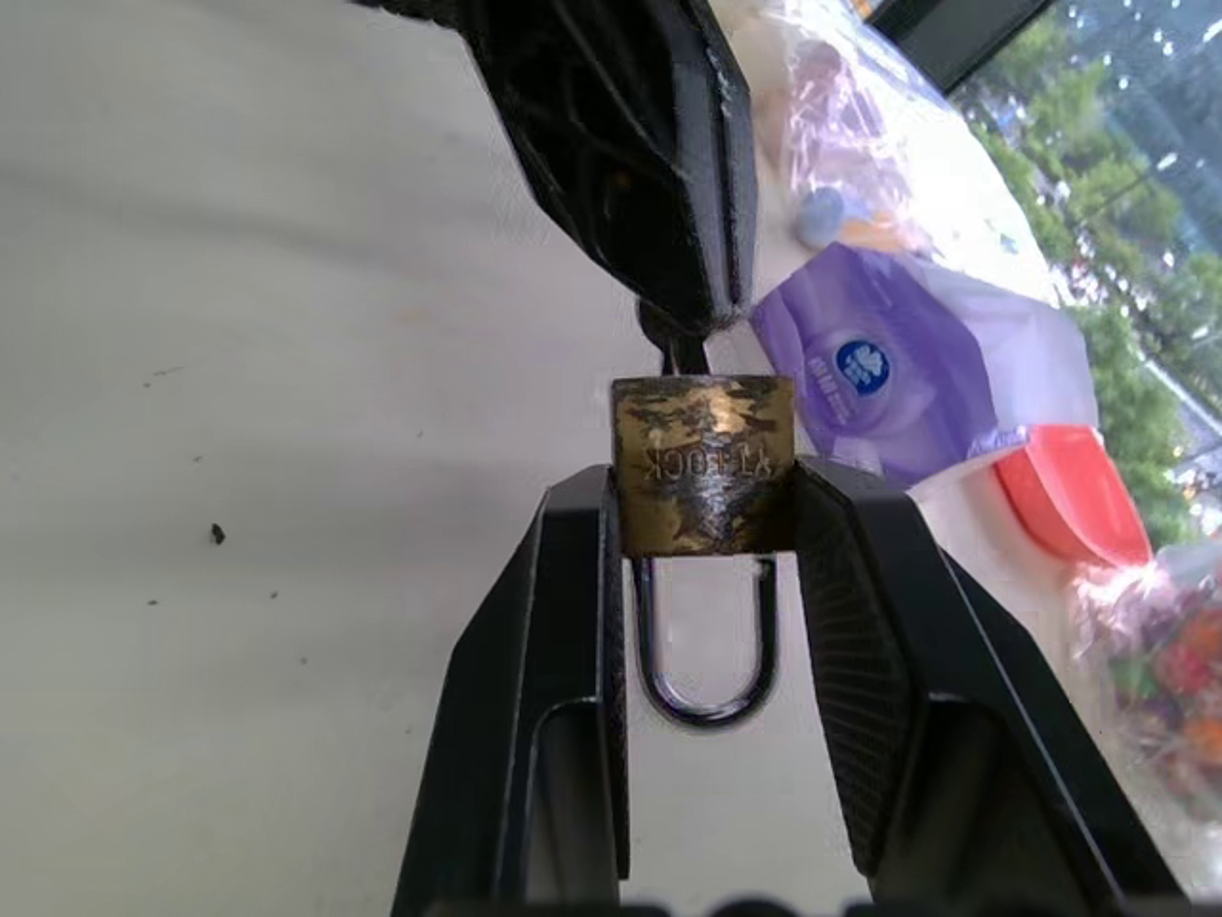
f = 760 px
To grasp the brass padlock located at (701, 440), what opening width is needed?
2.3 cm
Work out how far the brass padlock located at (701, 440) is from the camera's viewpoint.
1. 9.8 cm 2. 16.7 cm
1.
